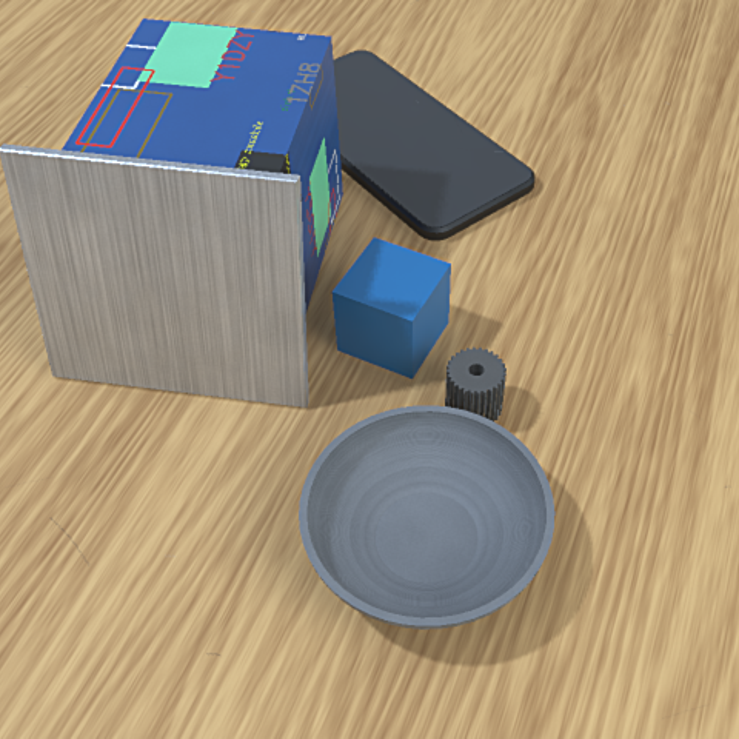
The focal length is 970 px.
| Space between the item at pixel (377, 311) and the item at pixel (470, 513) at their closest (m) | 0.031 |
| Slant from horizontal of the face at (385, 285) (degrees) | 0 |
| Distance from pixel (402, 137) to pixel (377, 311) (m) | 0.145 |
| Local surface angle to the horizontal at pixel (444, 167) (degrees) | 0 |
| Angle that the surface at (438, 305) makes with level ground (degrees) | 90 |
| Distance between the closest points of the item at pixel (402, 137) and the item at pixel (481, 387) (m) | 0.085 |
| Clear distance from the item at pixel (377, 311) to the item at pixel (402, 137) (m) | 0.042 |
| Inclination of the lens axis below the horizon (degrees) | 50 |
